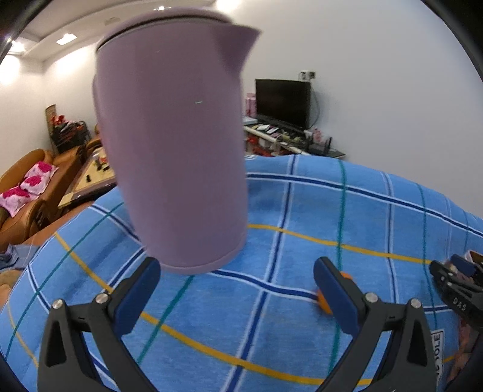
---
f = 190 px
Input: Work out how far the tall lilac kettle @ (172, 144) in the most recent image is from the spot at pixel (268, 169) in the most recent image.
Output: The distance of the tall lilac kettle @ (172, 144) in the most recent image from the spot at pixel (268, 169) in the most recent image is about 17.7 centimeters.
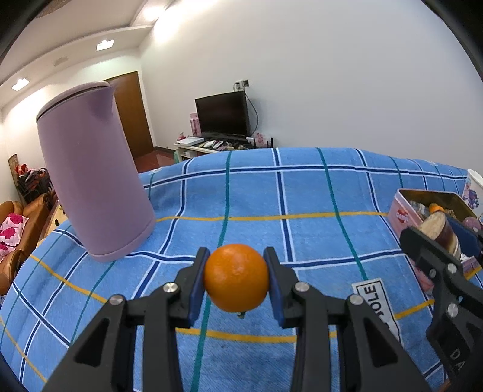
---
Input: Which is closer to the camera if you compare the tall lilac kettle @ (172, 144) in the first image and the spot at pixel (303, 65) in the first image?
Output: Between the spot at pixel (303, 65) in the first image and the tall lilac kettle @ (172, 144) in the first image, the nearer to the camera turns out to be the tall lilac kettle @ (172, 144) in the first image.
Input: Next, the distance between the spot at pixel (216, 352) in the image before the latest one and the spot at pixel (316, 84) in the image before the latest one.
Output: The vector from the spot at pixel (216, 352) in the image before the latest one to the spot at pixel (316, 84) in the image before the latest one has a length of 180.1 centimeters.
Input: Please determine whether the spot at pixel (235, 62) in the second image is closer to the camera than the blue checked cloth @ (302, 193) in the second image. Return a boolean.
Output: false
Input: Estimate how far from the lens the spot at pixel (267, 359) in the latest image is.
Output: The spot at pixel (267, 359) in the latest image has a depth from the camera of 10.3 centimeters.
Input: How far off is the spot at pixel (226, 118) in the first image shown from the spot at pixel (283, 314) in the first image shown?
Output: The segment joining the spot at pixel (283, 314) in the first image shown and the spot at pixel (226, 118) in the first image shown has a length of 16.7 centimeters.
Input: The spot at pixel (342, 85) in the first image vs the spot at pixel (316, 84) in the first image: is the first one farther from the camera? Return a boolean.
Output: false
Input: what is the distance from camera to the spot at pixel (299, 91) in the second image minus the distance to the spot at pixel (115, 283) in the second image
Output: The additional distance from the camera to the spot at pixel (299, 91) in the second image, beyond the spot at pixel (115, 283) in the second image, is 98.9 centimeters.
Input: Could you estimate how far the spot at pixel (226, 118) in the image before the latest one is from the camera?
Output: The spot at pixel (226, 118) in the image before the latest one has a depth from the camera of 12.0 centimeters.
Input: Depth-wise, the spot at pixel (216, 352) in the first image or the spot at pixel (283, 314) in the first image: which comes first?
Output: The nearer to the camera, of the spot at pixel (216, 352) in the first image and the spot at pixel (283, 314) in the first image, is the spot at pixel (216, 352) in the first image.
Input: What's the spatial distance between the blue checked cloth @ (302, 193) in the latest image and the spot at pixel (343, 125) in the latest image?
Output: The Euclidean distance from the blue checked cloth @ (302, 193) in the latest image to the spot at pixel (343, 125) in the latest image measures 117.4 centimeters.
